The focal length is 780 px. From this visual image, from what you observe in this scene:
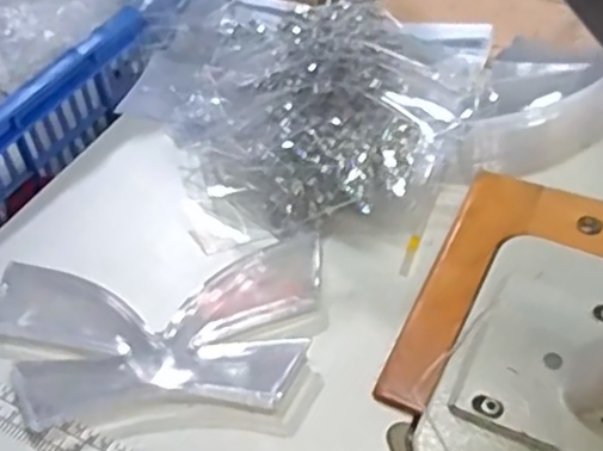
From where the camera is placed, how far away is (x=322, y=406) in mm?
468

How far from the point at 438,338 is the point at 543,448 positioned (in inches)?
3.61

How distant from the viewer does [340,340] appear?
50.0cm

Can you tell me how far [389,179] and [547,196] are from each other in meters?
0.111

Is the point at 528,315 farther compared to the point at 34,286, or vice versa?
the point at 34,286

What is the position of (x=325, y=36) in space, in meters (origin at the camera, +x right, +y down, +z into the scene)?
(0.016, -0.125, 0.516)

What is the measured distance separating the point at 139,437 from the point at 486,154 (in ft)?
1.059

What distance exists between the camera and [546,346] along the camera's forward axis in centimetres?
45.9

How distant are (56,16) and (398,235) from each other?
331 mm

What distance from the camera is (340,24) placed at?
51.6cm

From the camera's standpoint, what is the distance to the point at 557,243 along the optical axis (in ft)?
1.685

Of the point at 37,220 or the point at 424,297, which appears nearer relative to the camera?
the point at 424,297

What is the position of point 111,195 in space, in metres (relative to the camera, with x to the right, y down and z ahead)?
(-0.150, -0.024, 0.611)

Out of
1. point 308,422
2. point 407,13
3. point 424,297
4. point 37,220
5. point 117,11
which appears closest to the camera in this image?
point 308,422

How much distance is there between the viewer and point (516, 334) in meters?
0.465

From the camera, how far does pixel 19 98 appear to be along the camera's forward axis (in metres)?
0.610

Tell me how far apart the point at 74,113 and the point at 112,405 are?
0.314 m

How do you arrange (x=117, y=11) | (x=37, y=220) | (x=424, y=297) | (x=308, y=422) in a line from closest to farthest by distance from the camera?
1. (x=308, y=422)
2. (x=424, y=297)
3. (x=37, y=220)
4. (x=117, y=11)

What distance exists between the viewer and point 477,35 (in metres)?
0.691

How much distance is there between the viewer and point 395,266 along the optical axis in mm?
539

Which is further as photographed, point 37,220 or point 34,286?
point 37,220

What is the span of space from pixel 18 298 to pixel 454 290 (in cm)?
29.5

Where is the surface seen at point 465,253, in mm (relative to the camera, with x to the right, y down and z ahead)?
(110, 19, 522)
